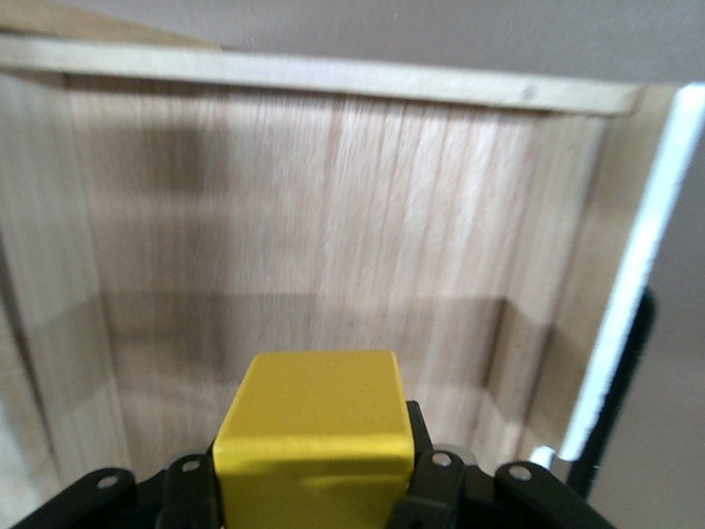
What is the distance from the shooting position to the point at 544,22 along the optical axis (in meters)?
0.25

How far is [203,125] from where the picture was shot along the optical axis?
0.18m

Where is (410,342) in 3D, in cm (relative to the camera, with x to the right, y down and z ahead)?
(2.9, 4.0, 22.6)

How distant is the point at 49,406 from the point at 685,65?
383mm

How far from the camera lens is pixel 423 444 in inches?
4.88

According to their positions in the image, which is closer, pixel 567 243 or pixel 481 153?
pixel 567 243

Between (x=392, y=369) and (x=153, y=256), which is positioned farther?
(x=153, y=256)

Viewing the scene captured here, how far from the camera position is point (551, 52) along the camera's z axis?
259mm

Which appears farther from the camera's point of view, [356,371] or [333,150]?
[333,150]

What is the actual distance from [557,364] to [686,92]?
0.11 meters

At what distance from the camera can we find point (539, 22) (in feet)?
0.84

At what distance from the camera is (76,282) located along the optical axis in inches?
7.75

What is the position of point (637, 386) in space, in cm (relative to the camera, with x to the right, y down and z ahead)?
(21.8, 9.3, 32.6)

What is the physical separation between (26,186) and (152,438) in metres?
0.15

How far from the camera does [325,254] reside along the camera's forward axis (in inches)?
8.13

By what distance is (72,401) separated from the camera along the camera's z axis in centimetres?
20.2
